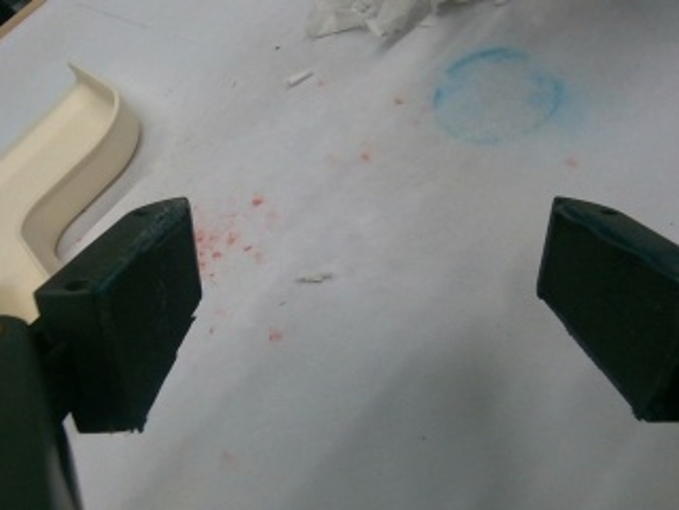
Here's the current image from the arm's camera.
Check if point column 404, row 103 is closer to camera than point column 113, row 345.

No

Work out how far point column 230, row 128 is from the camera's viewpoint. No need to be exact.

21 centimeters

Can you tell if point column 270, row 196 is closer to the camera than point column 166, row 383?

No

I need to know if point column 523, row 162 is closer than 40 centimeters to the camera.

Yes

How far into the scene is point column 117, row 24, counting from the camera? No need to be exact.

31 centimeters

